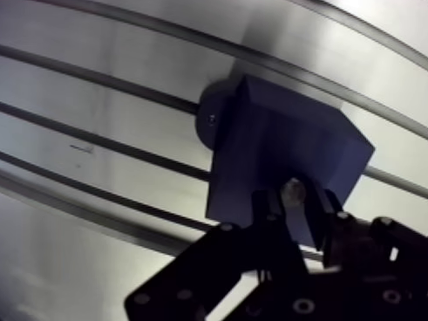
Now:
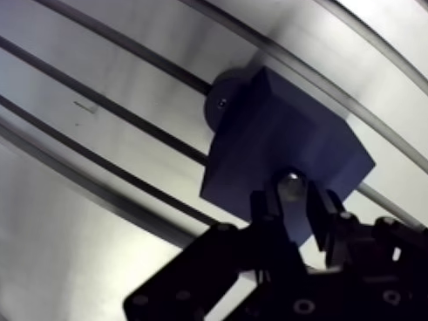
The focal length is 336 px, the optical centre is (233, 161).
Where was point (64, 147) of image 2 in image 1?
[72, 190]
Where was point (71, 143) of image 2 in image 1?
[79, 184]
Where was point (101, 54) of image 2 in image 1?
[85, 96]
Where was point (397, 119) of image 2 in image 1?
[391, 96]
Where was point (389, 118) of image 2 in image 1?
[383, 97]
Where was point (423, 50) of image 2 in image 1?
[403, 20]
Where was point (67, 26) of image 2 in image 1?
[47, 76]
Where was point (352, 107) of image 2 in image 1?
[346, 95]
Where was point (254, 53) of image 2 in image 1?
[233, 63]
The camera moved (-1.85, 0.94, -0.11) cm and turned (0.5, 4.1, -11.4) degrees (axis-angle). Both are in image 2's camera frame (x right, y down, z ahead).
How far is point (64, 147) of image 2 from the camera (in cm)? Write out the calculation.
In image 1: (72, 190)
Lens distortion: too large to triangulate
Depth ≈ 26.3 cm
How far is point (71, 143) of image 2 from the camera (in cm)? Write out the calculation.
In image 1: (79, 184)
Lens distortion: too large to triangulate
Depth ≈ 26.5 cm
